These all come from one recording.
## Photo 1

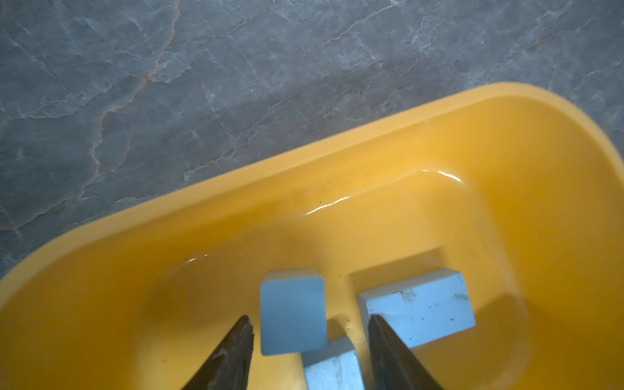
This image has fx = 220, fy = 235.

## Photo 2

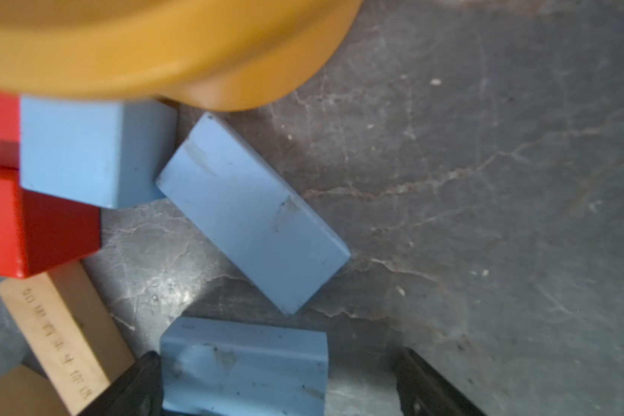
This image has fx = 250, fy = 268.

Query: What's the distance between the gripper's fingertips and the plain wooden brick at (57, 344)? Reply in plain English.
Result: The distance from the fingertips to the plain wooden brick at (57, 344) is 8.6 cm.
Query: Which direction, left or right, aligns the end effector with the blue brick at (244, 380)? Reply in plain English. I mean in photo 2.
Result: Measured against the claw, the blue brick at (244, 380) lies left.
